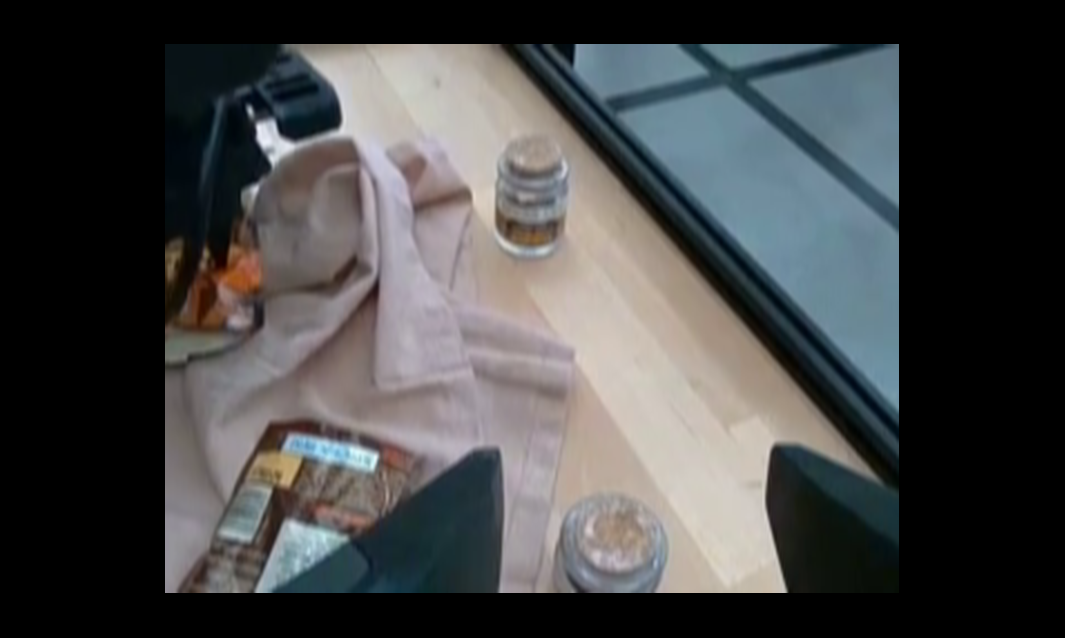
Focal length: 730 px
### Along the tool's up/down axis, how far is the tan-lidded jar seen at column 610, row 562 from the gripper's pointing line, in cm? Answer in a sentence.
In the gripper's frame, the tan-lidded jar seen at column 610, row 562 sits relative to its pointing line, up or down, at 10.1 cm down.

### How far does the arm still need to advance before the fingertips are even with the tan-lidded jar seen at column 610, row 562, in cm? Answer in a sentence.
Ignoring sideways offset, the tan-lidded jar seen at column 610, row 562 is ahead of the fingertips along the tool axis by 11.9 cm.

